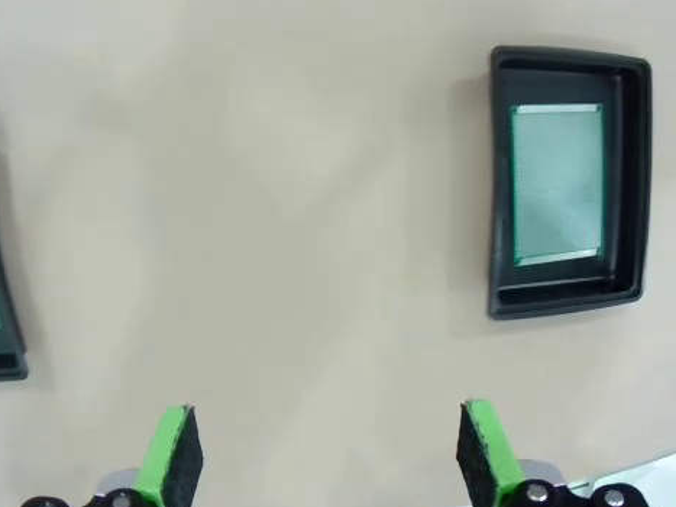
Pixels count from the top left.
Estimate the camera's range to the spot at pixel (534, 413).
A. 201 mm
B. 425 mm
B. 425 mm

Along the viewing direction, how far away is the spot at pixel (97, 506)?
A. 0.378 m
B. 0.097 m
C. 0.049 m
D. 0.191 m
B. 0.097 m

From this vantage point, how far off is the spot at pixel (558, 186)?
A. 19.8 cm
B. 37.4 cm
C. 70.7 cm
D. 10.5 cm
B. 37.4 cm

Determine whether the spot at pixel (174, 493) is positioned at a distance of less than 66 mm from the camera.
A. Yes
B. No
B. No

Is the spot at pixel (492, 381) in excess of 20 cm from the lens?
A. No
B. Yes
B. Yes

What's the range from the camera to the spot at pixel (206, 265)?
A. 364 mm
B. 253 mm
A. 364 mm

